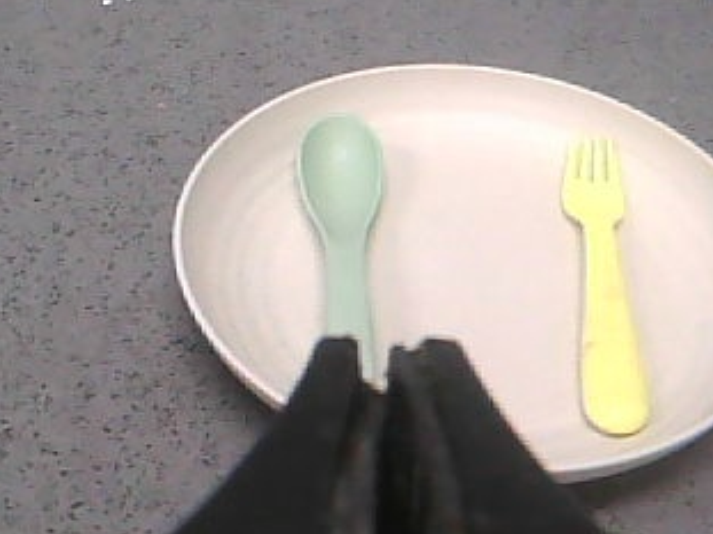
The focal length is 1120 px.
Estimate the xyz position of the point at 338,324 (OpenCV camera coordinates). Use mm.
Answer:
(-6, 20, 406)

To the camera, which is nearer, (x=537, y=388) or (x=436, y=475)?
(x=436, y=475)

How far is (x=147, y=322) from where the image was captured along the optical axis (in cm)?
41.8

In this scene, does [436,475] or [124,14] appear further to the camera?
[124,14]

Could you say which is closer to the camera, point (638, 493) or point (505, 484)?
point (505, 484)

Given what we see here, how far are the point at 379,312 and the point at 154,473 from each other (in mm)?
104

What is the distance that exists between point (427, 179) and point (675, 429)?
0.16 m

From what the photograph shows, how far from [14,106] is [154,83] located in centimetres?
6.4

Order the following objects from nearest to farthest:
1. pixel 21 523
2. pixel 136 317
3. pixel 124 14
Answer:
pixel 21 523 → pixel 136 317 → pixel 124 14

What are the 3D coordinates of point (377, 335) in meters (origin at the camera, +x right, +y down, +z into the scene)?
(0.008, 0.025, 0.413)

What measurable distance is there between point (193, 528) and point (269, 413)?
0.31 metres

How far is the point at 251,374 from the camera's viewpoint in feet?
1.19

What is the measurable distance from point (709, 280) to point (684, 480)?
0.09m

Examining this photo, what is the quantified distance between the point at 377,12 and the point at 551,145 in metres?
0.15

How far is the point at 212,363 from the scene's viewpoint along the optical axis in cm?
40.5

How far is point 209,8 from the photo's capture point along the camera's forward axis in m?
0.59

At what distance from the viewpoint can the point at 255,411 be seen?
0.39m

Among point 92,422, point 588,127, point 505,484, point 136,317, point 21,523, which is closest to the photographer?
point 505,484

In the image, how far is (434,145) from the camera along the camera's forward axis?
494mm

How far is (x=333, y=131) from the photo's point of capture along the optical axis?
470 mm

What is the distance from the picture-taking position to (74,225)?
0.46 m

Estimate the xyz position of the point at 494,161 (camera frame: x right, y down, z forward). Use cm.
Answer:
(6.1, -4.6, 49.1)

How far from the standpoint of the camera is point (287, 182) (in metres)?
0.47
